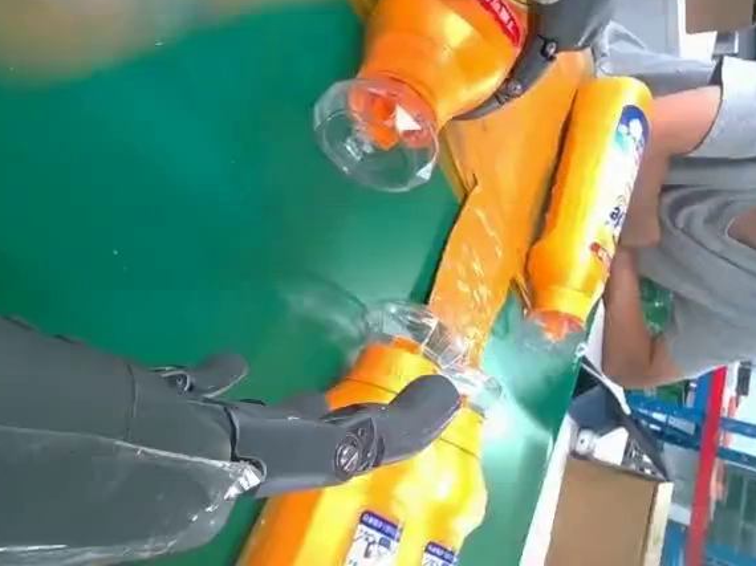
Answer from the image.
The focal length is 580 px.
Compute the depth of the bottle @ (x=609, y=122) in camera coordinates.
about 0.560 meters
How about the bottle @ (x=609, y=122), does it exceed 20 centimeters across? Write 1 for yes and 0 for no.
0
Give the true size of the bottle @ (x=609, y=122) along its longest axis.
about 0.285 meters
